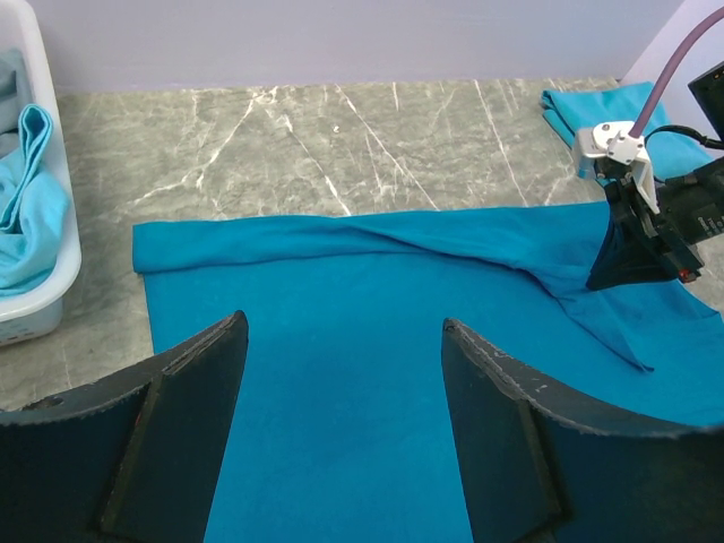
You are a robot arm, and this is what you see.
Input: i need the depth for the point at 613,54
[millimetres]
Output: 783 millimetres
Input: What is the depth separation between the point at 104,474 and the point at 675,405, the farther of the two? [millimetres]
Output: 389 millimetres
Input: Compute the depth of the point at 112,74 in camera coordinates. [millimetres]
Output: 499 millimetres
